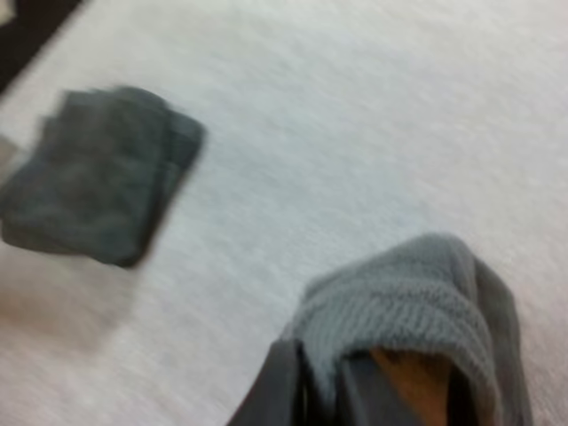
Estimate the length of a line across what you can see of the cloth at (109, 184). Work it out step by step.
Physical span ≈ 13.1 cm
Endpoints: (38, 146), (161, 212)
Span in the image = sqrt((161 - 38)^2 + (212 - 146)^2) = 140 px
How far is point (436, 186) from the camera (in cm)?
45.7
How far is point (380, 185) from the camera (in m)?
0.469
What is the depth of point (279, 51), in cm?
54.7
